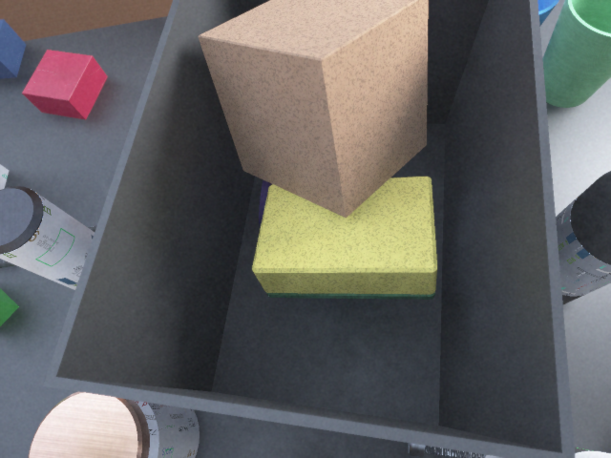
Seen from the camera, the block at (65,84) lies at a depth of 48.0 centimetres.
Measured from the camera, the spot at pixel (111,29) is 55.6 centimetres away.
Of the box at (324,93) and the can at (42,237), the one sitting further away is the can.
